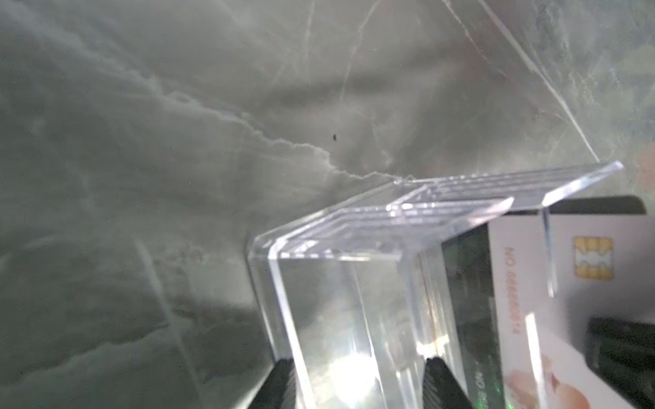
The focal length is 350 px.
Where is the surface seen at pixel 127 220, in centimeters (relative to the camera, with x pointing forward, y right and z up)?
(9.3, -4.9, -0.3)

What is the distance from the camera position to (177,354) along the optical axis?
0.100 meters

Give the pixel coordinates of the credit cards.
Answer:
(636, 275)

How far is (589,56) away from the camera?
0.215m

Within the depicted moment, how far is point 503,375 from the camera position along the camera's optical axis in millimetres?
115

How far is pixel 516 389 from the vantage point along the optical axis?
11.2 centimetres

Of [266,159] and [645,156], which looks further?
[645,156]

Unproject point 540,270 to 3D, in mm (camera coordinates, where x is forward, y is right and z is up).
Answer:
(98, 63, -18)

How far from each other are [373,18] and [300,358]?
0.375 ft

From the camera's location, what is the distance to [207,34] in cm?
9.8

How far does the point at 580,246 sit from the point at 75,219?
128 mm

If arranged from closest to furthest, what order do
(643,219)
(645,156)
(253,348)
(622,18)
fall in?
1. (643,219)
2. (253,348)
3. (622,18)
4. (645,156)

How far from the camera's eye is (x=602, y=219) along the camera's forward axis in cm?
8.5

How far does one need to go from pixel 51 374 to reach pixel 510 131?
191 mm

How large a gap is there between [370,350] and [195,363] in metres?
0.059

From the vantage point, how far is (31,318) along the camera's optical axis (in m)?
0.085

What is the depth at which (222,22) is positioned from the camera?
0.100 metres

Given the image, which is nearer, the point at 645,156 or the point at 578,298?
the point at 578,298
